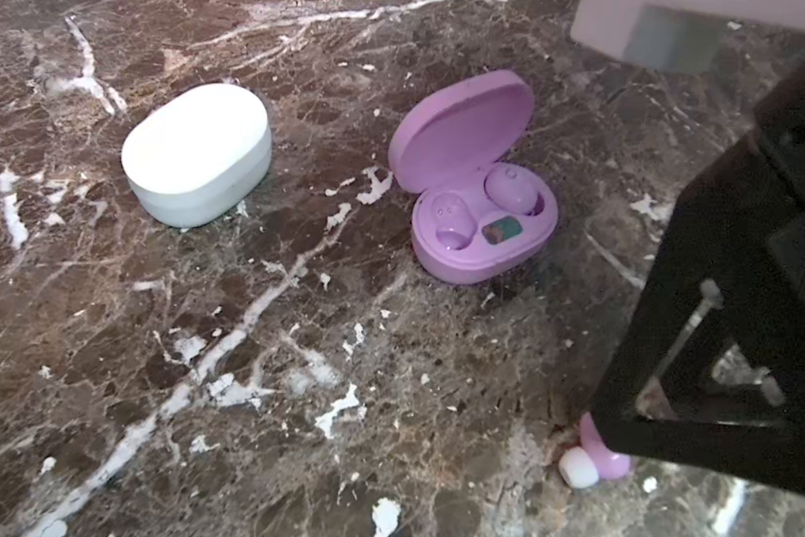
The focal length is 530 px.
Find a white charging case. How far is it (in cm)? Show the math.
Location: (196, 153)
Opposite edges: (137, 196), (266, 110)
Size in pixels = sqrt((266 - 137)**2 + (196 - 110)**2) = 155 px
True size ~ 5.8 cm
Depth = focal length * true size / size in pixels = 530 * 5.8 / 155 = 19.8 cm
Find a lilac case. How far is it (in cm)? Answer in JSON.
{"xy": [485, 206], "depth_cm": 20.7}
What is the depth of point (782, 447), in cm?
10.9
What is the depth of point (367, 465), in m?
0.178
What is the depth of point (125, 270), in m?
0.204
